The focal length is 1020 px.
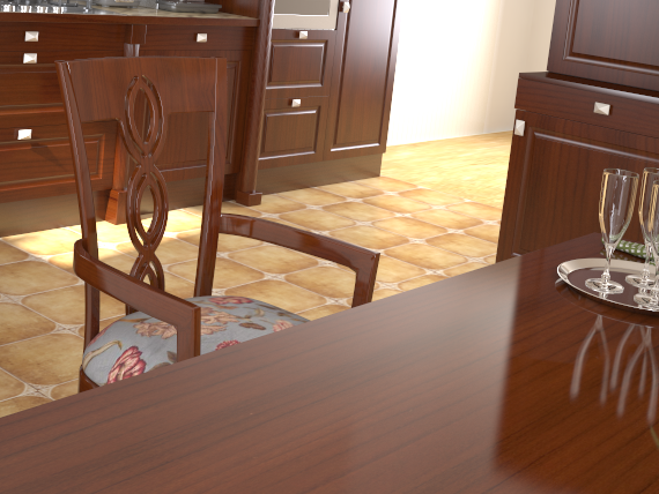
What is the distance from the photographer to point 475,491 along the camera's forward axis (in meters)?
0.78

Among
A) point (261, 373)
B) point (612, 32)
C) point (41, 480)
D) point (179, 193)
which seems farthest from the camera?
point (179, 193)

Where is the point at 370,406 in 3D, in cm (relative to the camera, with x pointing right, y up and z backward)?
(3, -13, -90)

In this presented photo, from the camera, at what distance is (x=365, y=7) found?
4830mm

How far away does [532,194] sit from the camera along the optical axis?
3429 millimetres

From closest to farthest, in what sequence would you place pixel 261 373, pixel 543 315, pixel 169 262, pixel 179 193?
pixel 261 373
pixel 543 315
pixel 169 262
pixel 179 193

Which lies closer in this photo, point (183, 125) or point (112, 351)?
point (112, 351)

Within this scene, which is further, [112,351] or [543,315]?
[112,351]

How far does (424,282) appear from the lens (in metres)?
3.71

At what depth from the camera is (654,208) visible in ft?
3.99

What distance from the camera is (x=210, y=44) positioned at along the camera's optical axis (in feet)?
13.6

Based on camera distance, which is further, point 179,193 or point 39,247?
point 179,193

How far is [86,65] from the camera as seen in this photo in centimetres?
146

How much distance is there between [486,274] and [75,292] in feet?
7.13

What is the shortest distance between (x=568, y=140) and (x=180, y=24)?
158cm

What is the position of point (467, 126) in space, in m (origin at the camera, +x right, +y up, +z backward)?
(0.94, 0.82, -6.90)

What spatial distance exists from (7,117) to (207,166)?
2082 mm

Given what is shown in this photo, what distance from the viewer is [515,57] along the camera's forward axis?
7.15m

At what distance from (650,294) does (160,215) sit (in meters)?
0.75

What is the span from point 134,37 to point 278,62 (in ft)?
2.81

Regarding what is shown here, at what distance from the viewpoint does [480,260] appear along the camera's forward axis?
4055 mm

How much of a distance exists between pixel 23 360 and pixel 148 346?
4.62 feet

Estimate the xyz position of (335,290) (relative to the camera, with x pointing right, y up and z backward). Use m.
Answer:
(0.02, -0.14, -3.52)
